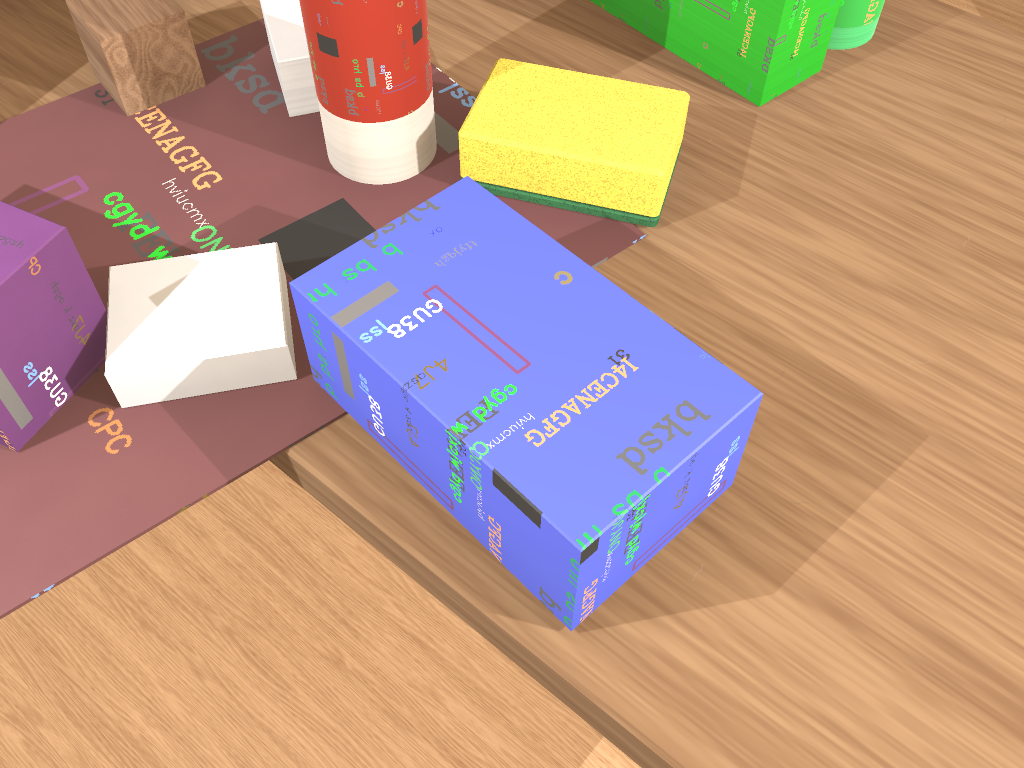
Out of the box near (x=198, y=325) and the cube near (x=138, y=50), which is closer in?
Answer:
the box
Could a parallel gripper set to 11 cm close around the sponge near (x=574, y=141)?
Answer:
yes
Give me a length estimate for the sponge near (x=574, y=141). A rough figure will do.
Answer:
11 cm
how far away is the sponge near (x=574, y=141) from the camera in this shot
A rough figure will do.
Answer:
49 cm
